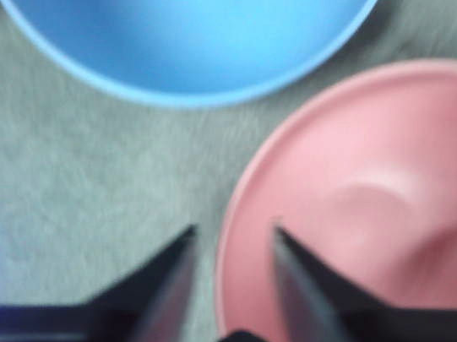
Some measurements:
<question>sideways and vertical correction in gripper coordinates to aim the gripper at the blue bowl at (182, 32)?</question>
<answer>You'd move 26 millimeters left and 63 millimeters up.</answer>
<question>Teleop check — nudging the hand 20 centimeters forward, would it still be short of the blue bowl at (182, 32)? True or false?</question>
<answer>False.</answer>
